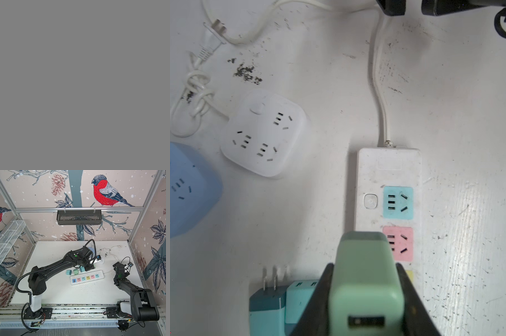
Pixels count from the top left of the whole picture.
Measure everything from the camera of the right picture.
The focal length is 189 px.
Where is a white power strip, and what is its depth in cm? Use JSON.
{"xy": [388, 168], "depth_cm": 22.4}
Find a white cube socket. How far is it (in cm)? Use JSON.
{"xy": [266, 132], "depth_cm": 24.1}
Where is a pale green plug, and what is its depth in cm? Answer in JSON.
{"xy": [366, 290], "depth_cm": 6.1}
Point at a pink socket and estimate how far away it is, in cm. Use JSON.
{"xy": [403, 245], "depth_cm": 21.0}
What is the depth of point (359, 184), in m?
0.224
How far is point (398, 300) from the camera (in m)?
0.061
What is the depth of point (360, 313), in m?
0.061
